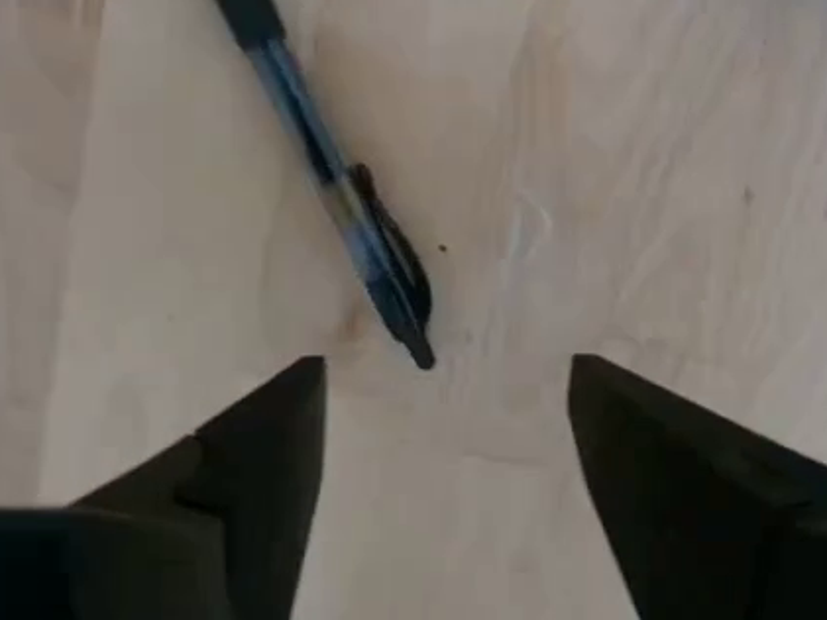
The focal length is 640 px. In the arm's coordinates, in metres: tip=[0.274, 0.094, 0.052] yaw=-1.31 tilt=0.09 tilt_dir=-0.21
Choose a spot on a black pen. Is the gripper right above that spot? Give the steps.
Black pen: pixel (385, 259)
Spot straight below the gripper: (419, 286)
Gap right in the image ≈ -0.008 m
Gap up in the image ≈ 0.007 m
Image right, in the arm's axes = (cos(yaw), sin(yaw)) = (cos(-1.31), sin(-1.31)) = (0.258, -0.966)
Image up, in the arm's axes = (-sin(yaw), cos(yaw)) = (0.966, 0.258)
Move = gap right * image right + gap up * image up = -0.008 * (0.258, -0.966) + 0.007 * (0.966, 0.258) = (0.005, 0.010) m
New position = tip + move = (0.274, 0.094) + (0.005, 0.010) = (0.279, 0.104) m
Length of the move = sqrt(0.005^2 + 0.010^2) = 0.011 m
Lined up (within 0.02 m)? 0.011 < 0.02, so yes
